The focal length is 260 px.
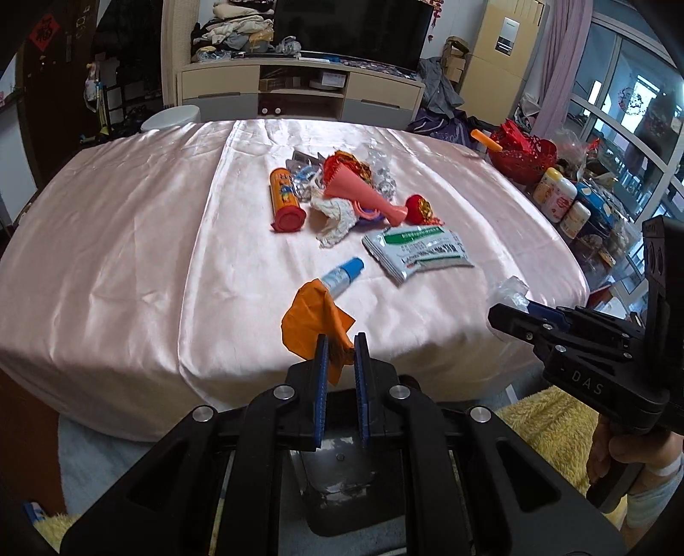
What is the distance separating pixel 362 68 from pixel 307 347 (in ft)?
5.37

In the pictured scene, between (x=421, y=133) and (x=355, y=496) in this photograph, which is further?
(x=421, y=133)

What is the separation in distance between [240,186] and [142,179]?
0.17m

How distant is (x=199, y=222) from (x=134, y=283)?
9.9 cm

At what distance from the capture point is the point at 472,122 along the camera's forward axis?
1444 millimetres

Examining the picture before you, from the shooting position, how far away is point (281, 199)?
25.9cm

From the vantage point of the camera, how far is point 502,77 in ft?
4.04

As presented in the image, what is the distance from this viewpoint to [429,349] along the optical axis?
0.22 metres

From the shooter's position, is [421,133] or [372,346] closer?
[372,346]

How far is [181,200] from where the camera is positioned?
26.8cm

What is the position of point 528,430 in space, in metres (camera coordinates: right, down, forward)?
(0.248, 0.207, 0.242)

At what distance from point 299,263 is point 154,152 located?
382 millimetres

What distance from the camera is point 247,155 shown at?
36.3 centimetres

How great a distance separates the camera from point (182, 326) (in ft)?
0.57

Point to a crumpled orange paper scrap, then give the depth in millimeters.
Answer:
(314, 319), 122 millimeters

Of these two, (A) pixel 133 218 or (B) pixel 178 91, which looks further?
(B) pixel 178 91

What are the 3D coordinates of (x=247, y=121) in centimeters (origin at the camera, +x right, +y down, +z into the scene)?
(-20.5, -33.2, 47.0)

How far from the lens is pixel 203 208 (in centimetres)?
26.6
